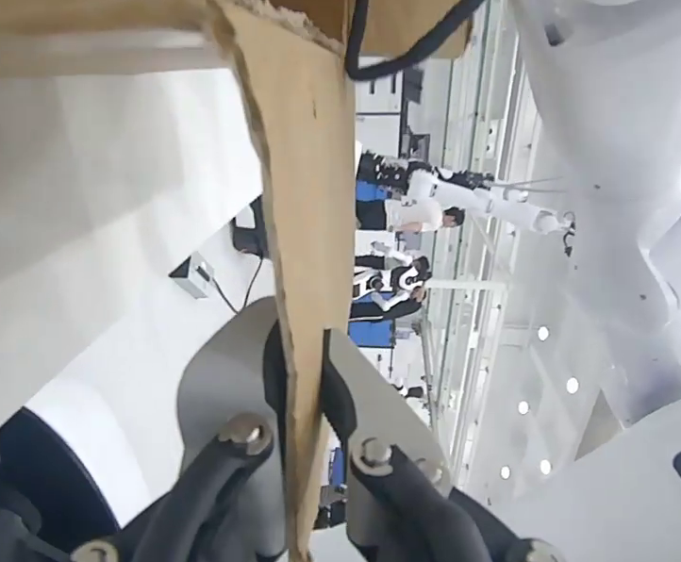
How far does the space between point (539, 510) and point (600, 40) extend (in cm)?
42.1

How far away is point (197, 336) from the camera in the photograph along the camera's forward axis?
2005mm

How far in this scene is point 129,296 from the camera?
33.7cm

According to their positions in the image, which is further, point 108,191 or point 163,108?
point 163,108

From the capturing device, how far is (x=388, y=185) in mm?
2366

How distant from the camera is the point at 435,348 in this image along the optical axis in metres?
8.046

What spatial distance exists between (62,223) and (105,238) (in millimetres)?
43

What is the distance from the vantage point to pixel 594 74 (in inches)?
11.21

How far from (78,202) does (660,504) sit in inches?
20.59

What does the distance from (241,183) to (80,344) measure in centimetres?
37.9

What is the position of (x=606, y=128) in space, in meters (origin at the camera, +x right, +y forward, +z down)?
(0.170, 0.306, -0.097)

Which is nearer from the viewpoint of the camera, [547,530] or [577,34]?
[577,34]

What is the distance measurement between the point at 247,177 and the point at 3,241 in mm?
439

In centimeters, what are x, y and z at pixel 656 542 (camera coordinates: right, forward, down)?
(26.9, 35.8, 22.0)

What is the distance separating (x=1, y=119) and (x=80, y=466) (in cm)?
60.1

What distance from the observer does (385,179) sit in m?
2.368

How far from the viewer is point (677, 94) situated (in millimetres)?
285

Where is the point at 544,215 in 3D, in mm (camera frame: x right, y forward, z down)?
(908, 2103, -288)

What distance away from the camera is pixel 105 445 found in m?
0.704

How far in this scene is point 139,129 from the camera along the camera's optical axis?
1.156 feet
